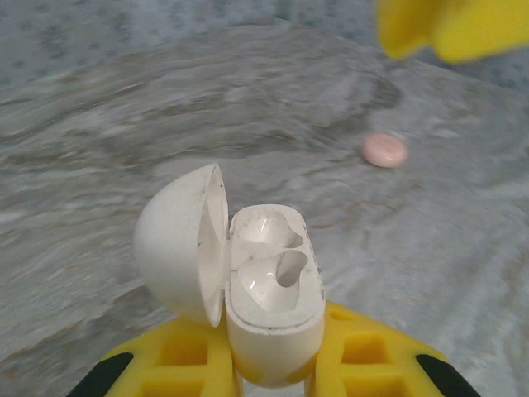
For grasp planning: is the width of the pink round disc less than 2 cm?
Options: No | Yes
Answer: No
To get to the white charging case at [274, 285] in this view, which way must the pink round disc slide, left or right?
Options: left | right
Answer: left
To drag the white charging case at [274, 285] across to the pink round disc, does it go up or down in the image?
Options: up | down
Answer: up
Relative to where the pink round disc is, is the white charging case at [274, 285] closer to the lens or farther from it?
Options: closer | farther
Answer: closer
